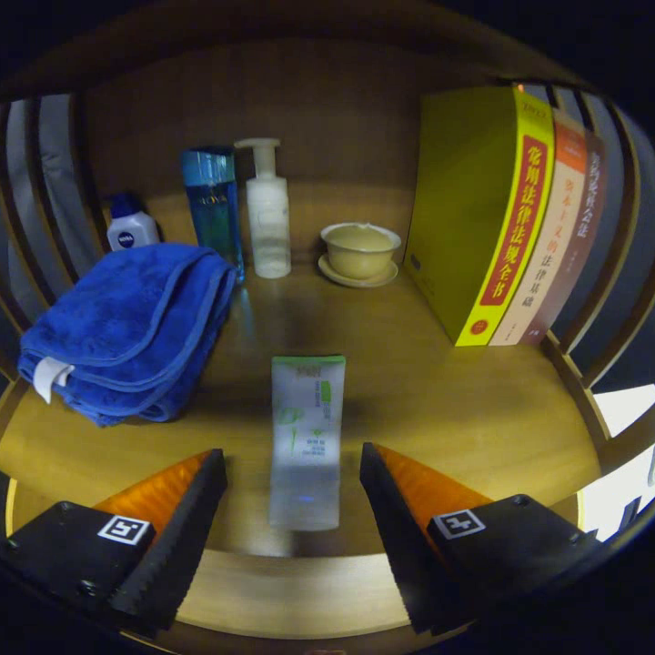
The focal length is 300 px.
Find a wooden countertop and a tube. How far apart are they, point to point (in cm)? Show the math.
Wooden countertop: pixel (430, 400), depth ~ 20.4 cm
Tube: pixel (306, 436), depth ~ 18.5 cm
Gap across the image ~ 9.7 cm
Depth gap = 20.4 - 18.5 = 1.9 cm
Distance = sqrt(gap across the image**2 + depth gap**2) = sqrt(9.7**2 + 1.9**2) = 9.9 cm
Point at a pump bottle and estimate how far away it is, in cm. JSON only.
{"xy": [267, 212], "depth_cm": 28.5}
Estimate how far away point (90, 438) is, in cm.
17.7
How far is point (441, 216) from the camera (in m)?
0.244
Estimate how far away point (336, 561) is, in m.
0.123
